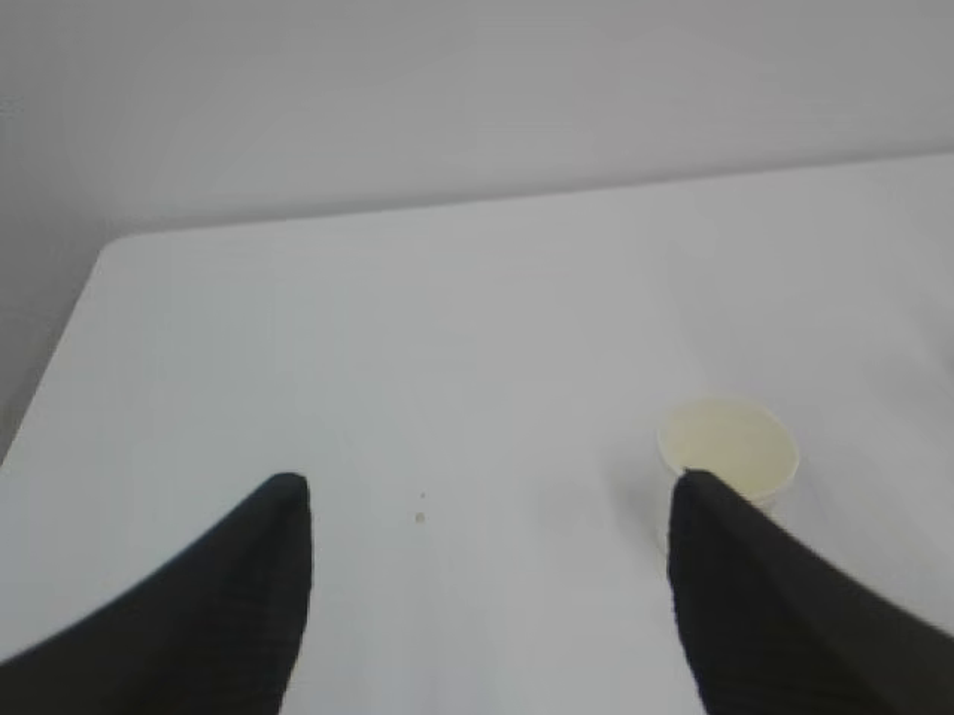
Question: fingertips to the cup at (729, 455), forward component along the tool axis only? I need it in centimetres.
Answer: About 28.0 cm along the axis.

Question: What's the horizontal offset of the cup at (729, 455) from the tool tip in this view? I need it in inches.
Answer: Something like 5.7 in to the right.

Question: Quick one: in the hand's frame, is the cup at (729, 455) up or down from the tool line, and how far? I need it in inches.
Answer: Move the gripper 5.8 in down.

